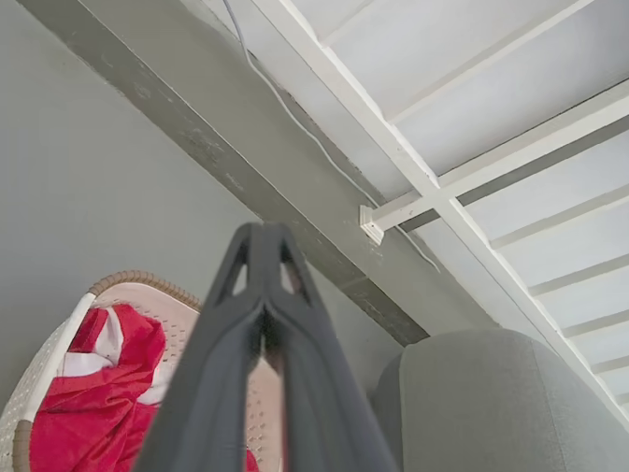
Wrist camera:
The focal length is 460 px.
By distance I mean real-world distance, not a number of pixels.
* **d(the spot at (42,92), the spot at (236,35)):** 49.9 cm
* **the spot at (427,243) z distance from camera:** 133.0 cm
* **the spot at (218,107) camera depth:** 77.4 cm
